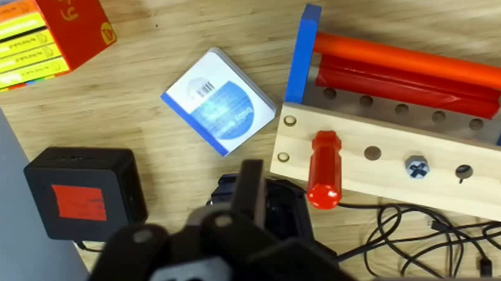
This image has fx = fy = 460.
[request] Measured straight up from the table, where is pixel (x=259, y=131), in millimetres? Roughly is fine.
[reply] About 17 millimetres.
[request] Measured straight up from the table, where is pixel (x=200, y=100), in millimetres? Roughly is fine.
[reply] About 17 millimetres.
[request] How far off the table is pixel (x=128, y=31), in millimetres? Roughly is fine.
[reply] About 0 millimetres.
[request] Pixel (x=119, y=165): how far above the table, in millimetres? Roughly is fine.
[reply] About 36 millimetres.
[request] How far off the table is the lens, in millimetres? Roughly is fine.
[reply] About 455 millimetres.
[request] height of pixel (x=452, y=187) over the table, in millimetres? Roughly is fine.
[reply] About 117 millimetres.
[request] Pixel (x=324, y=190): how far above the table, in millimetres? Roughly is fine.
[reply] About 196 millimetres.
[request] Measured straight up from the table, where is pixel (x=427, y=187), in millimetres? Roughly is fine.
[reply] About 118 millimetres.
